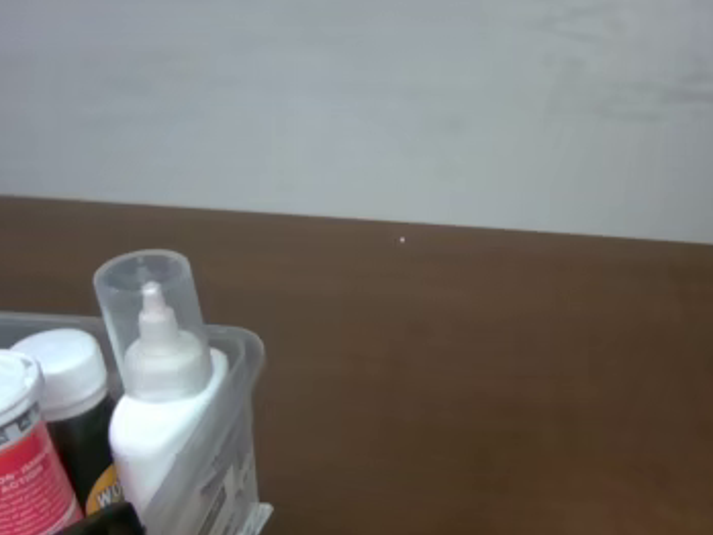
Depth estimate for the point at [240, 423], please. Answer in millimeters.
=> 272 millimeters
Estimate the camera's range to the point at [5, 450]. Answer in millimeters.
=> 198 millimeters
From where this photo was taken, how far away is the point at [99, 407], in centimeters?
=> 25.7 centimeters
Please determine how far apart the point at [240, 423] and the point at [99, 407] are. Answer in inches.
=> 2.0 inches
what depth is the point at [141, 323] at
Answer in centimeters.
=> 23.5 centimeters
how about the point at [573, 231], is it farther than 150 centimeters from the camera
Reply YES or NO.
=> NO
